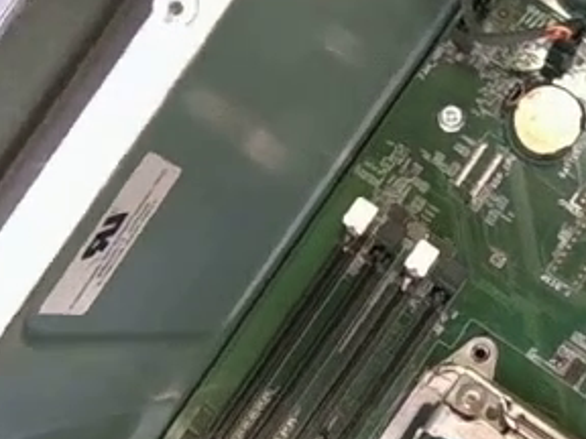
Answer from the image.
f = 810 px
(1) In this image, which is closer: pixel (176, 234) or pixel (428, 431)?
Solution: pixel (176, 234)
